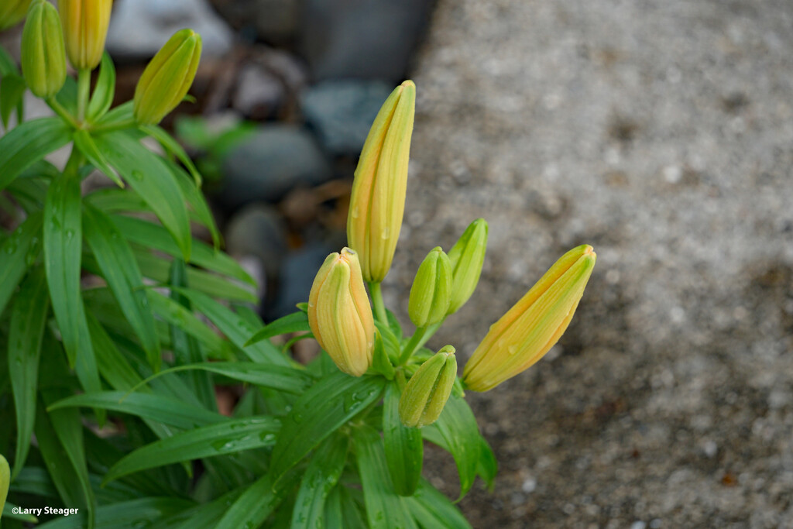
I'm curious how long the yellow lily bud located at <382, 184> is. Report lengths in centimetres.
about 7.0 cm
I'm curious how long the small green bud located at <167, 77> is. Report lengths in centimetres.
about 4.2 cm
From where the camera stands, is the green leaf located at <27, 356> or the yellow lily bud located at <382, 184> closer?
the yellow lily bud
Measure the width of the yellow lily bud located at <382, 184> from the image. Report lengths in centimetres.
about 1.9 cm
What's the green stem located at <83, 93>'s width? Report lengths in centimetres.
about 0.5 cm
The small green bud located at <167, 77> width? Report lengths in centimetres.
about 1.9 cm
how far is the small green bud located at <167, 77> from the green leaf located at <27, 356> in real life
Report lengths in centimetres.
about 14.0 cm
